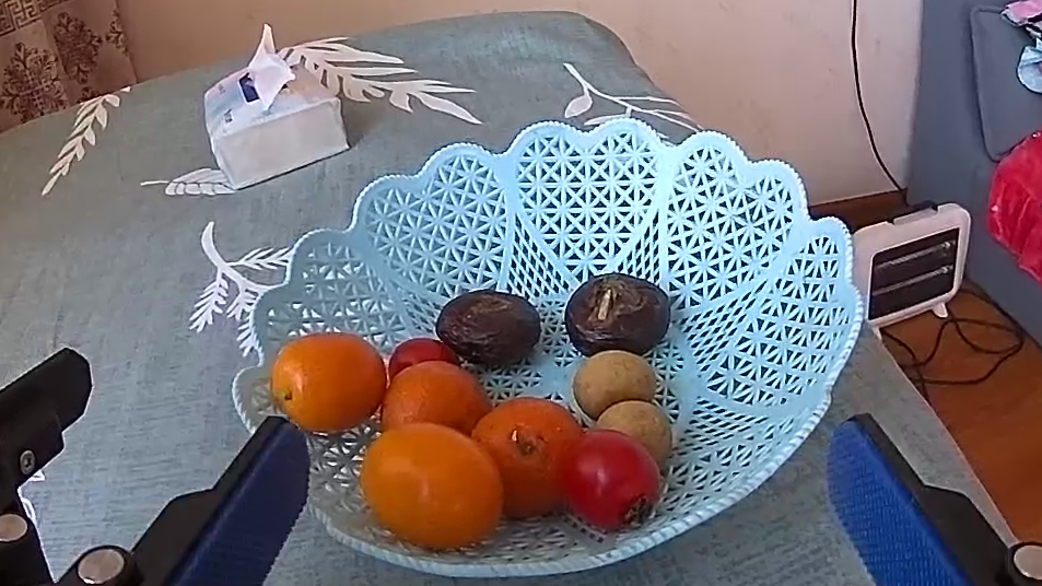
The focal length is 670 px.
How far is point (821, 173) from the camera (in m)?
1.547
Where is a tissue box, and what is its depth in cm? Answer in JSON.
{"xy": [256, 141], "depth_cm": 42.3}
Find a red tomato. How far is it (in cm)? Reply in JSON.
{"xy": [609, 477], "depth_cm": 17.8}
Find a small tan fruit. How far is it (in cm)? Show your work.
Position in the image: (645, 422)
Edge pixels: (610, 406), (673, 445)
Span in the image = √((673 − 610)² + (445 − 406)²) = 74 px
Real span ≈ 2.4 cm
Distance from the camera = focal length × real span / span in the image = 670 × 2.4 / 74 = 21.7 cm
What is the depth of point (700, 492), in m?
0.186
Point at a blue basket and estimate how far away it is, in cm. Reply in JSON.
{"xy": [767, 304], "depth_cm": 24.4}
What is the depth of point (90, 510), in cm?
21.3
